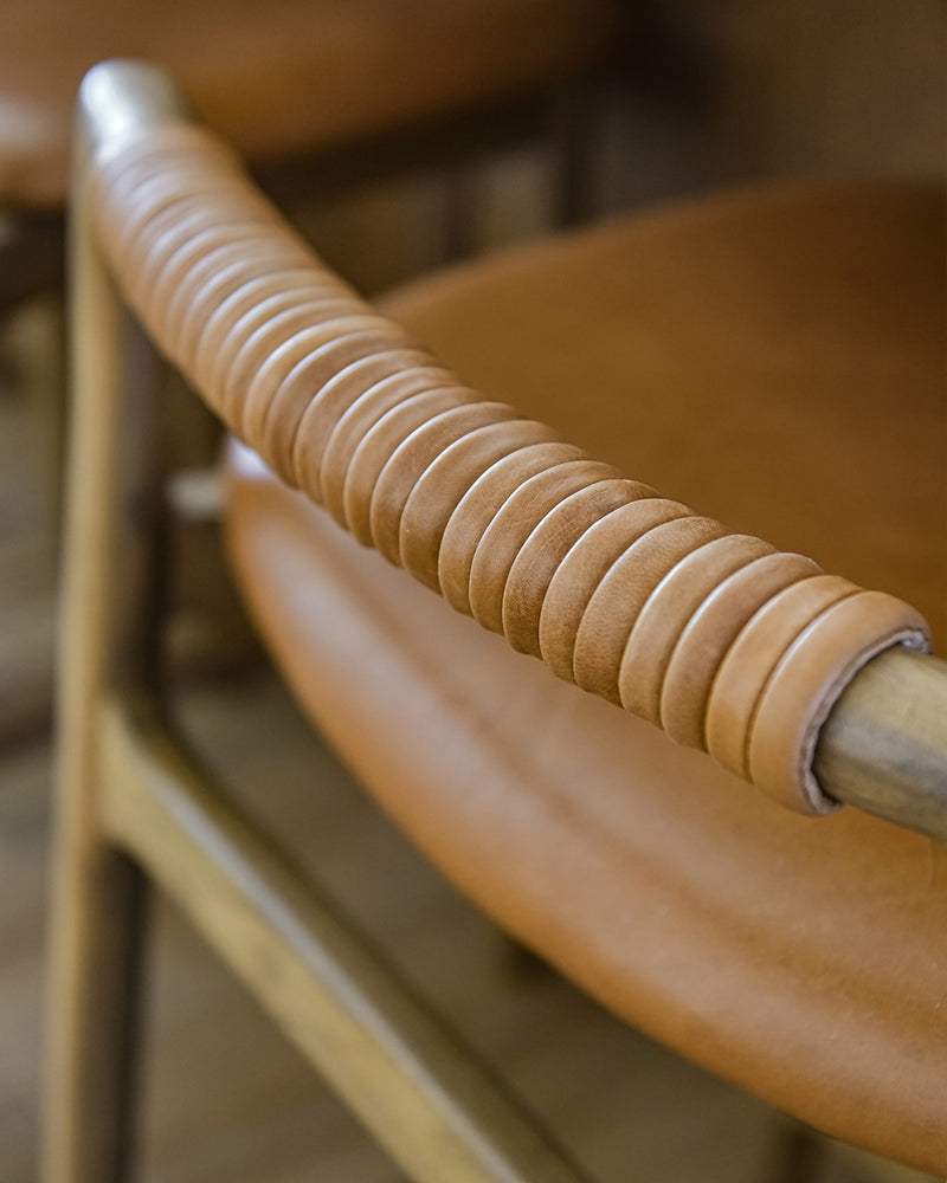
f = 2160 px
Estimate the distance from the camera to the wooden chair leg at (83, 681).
Approximately 68.3 centimeters
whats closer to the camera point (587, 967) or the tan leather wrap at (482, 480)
The tan leather wrap at (482, 480)
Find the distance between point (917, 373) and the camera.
Approximately 62.4 centimeters
